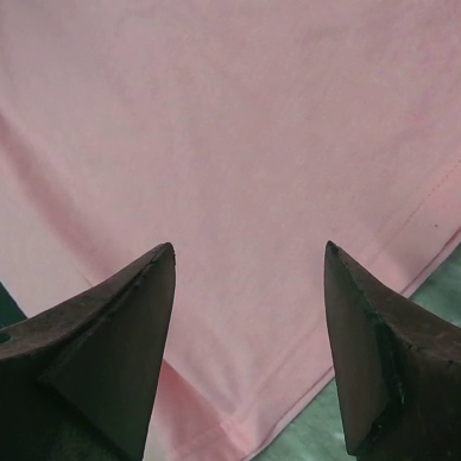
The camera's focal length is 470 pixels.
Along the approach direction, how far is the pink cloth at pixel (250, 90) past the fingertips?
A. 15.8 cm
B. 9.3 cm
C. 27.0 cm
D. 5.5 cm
B
